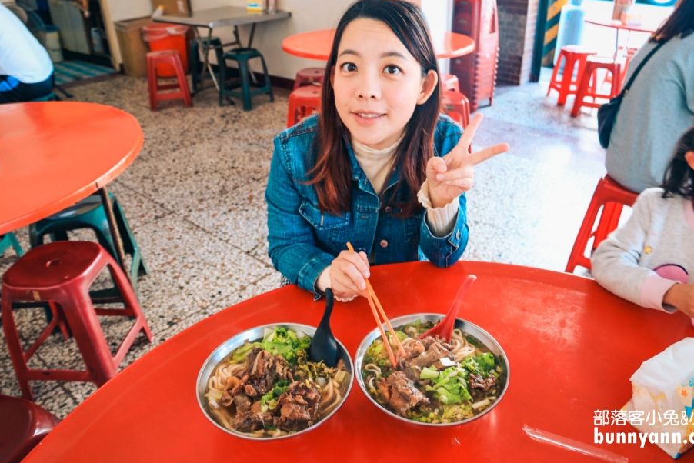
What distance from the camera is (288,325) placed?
37.0 inches

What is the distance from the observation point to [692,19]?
2044mm

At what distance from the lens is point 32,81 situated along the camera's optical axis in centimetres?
343

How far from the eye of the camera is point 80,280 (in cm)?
169

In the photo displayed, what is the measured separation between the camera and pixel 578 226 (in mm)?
2939

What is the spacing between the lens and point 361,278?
0.99 meters

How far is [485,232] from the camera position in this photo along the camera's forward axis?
2933 mm

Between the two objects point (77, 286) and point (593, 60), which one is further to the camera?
point (593, 60)

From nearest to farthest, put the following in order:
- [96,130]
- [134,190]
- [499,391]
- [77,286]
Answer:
[499,391] → [77,286] → [96,130] → [134,190]

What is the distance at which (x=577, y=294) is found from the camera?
3.50ft

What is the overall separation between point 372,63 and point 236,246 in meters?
2.03

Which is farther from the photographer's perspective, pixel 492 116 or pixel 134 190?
pixel 492 116

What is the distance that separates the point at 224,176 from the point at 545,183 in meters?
2.49

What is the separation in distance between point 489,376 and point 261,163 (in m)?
3.49

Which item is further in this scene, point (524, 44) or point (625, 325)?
point (524, 44)

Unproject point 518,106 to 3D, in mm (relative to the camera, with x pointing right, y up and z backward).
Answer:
(1847, 1343, -5058)

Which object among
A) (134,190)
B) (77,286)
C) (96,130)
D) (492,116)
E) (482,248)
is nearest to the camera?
(77,286)

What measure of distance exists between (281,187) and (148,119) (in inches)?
174

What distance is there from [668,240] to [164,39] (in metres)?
6.43

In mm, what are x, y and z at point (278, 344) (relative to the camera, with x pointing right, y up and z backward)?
(-129, -213, -900)

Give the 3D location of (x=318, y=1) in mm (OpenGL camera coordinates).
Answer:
(-308, 2463, -5075)

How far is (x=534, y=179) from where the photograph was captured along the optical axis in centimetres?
356

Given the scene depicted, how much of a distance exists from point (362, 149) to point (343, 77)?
24 centimetres
